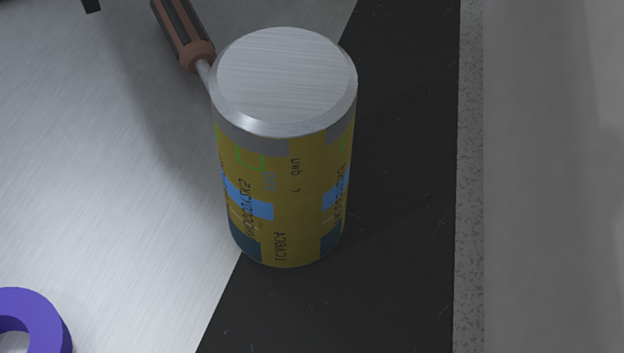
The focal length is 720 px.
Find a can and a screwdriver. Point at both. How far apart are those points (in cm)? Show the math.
Can: pixel (284, 142), depth ≈ 30.0 cm
Screwdriver: pixel (185, 36), depth ≈ 46.3 cm
Offset across the image ≈ 10.4 cm
Depth offset = 46.3 - 30.0 = 16.3 cm
Straight-line distance = √(offset across the image² + depth offset²) = √(10.4² + 16.3²) = 19.3 cm
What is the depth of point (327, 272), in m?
0.394
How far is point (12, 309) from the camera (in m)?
0.357
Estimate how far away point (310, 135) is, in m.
0.300
